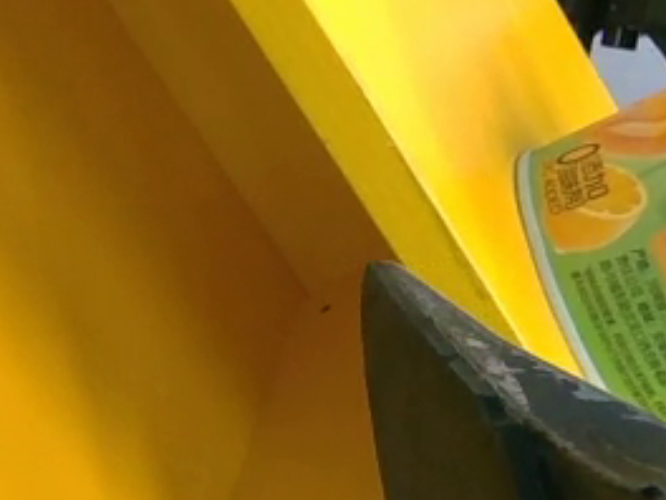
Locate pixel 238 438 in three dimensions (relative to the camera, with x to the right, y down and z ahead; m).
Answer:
(-0.037, 0.071, 0.380)

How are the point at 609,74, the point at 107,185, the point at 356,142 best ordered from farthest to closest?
the point at 609,74 > the point at 107,185 > the point at 356,142

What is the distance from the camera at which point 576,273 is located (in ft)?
0.717

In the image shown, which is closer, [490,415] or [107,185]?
[490,415]

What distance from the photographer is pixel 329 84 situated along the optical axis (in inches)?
6.77

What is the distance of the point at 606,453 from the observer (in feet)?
0.280

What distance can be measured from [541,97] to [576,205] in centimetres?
8.4

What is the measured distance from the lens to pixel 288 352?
43.0 cm

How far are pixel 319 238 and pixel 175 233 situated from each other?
82 millimetres

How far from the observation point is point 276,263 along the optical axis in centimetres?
45.2

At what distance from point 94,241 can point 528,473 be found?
0.915ft

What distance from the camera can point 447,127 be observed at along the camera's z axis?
8.13 inches

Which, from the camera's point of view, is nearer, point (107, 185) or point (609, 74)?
point (107, 185)

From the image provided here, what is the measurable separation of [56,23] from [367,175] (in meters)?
0.233

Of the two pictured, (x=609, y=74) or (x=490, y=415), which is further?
(x=609, y=74)

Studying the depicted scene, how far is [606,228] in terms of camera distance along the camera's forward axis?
216 millimetres

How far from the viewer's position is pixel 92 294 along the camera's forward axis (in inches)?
13.20

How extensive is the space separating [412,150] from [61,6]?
24.2 centimetres

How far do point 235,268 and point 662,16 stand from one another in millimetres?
223

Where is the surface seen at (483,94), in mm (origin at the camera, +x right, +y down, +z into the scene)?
(35, -37, 241)

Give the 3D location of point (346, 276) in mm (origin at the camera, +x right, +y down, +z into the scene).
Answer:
(5, 11, 458)

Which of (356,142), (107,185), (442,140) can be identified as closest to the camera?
(356,142)

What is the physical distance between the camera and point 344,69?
17.0 centimetres
